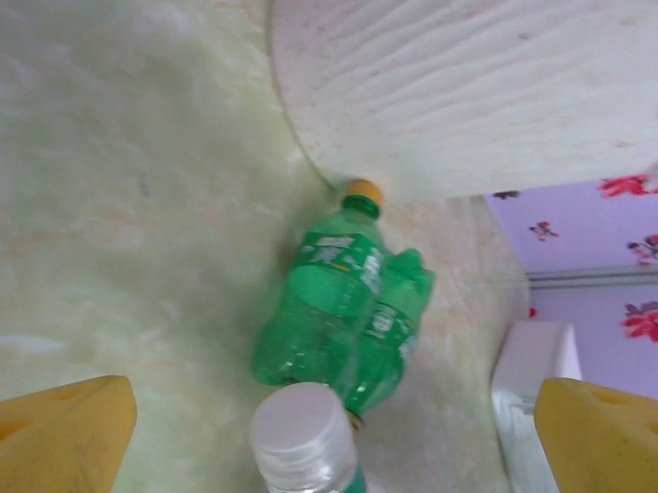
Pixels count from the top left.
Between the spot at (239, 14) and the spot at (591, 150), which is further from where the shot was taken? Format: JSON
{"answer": "spot at (239, 14)"}
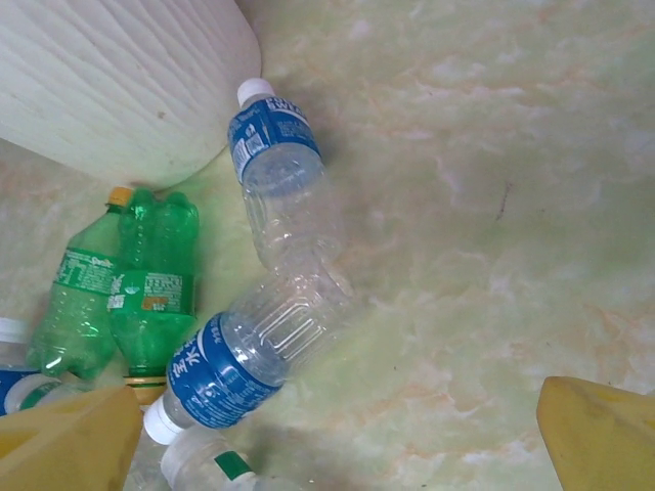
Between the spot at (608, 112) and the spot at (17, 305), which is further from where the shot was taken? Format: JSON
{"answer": "spot at (17, 305)"}
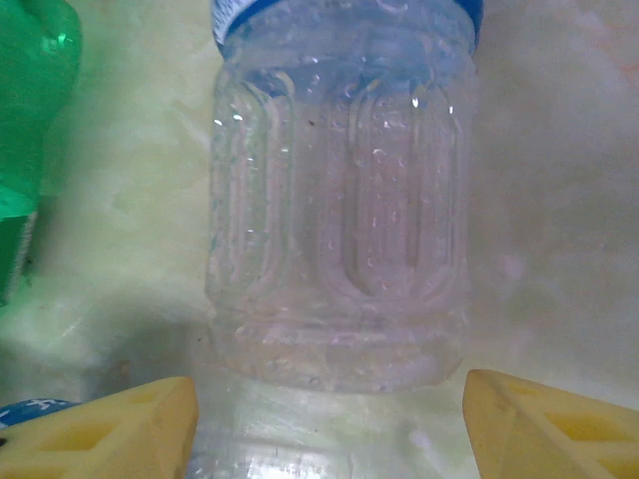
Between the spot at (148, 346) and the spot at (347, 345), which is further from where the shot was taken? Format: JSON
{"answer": "spot at (148, 346)"}
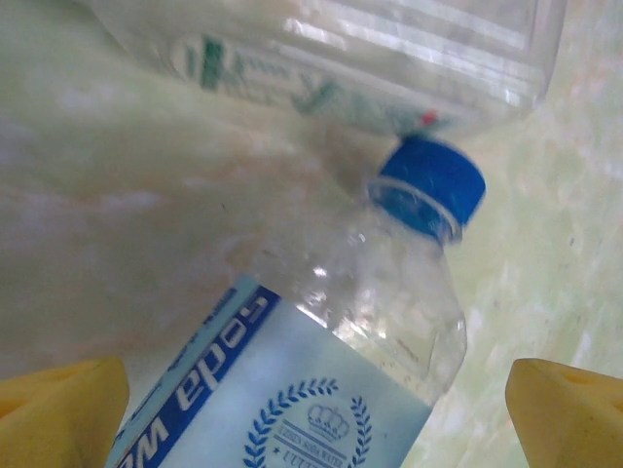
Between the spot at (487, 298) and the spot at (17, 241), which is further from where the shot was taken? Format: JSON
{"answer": "spot at (487, 298)"}
